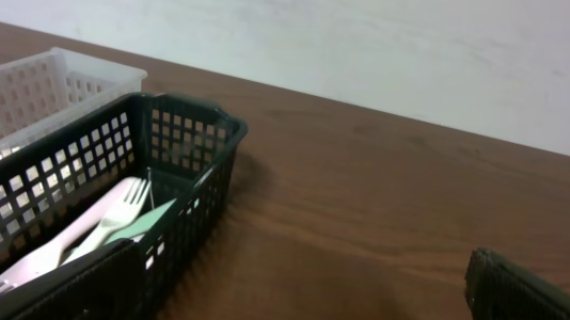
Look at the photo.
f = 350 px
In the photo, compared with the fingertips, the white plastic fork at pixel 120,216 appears higher.
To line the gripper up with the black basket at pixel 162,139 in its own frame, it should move 0.145 meters left and 0.072 meters down.
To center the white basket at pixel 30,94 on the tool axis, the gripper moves 0.285 meters left and 0.030 meters down.
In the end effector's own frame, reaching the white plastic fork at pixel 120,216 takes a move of 0.156 meters left, 0.107 meters down and 0.170 meters forward.
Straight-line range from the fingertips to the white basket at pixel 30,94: 0.396 meters.
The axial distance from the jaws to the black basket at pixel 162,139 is 0.255 meters.
